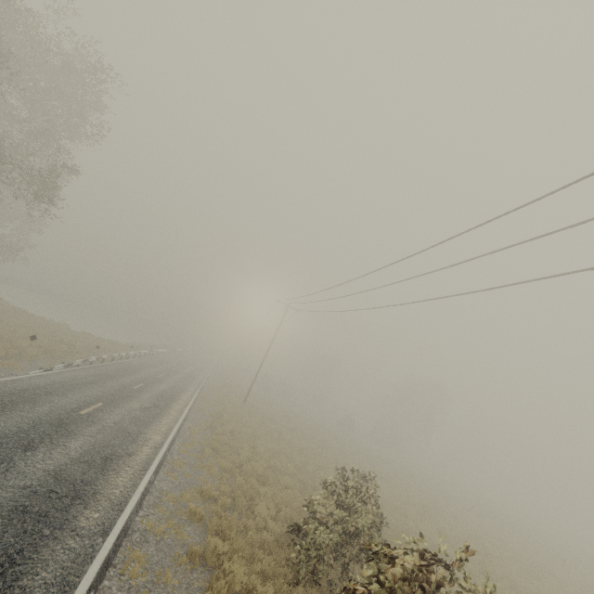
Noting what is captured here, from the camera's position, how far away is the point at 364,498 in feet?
30.2

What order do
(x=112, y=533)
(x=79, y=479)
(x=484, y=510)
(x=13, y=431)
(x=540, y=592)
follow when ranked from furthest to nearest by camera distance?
(x=484, y=510)
(x=540, y=592)
(x=13, y=431)
(x=79, y=479)
(x=112, y=533)

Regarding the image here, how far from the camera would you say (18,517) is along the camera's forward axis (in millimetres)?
6117

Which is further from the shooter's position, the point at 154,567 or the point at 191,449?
the point at 191,449

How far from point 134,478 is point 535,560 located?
1086 inches

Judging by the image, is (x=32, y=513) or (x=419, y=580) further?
(x=32, y=513)

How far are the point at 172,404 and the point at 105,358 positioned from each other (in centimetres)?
817

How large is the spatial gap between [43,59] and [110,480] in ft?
70.8

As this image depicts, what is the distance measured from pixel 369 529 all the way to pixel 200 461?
7.99 meters

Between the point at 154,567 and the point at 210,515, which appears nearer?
the point at 154,567

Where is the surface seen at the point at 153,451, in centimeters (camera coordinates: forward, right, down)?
(1188, -573, 618)

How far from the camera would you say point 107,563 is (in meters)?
6.15

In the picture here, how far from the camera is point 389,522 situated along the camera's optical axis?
49.5ft

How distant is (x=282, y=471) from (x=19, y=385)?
42.1ft

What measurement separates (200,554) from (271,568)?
7.09 ft

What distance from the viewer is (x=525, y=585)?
1452 centimetres

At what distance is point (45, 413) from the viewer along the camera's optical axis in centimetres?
1089

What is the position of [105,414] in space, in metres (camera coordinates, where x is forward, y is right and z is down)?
(13.13, -8.47, 5.19)

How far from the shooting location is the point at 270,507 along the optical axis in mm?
11672

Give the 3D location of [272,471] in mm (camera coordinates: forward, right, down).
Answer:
(15922, -1319, 9329)

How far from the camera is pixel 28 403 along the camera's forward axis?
11117 mm

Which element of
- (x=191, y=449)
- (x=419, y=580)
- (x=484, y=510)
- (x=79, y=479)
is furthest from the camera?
(x=484, y=510)
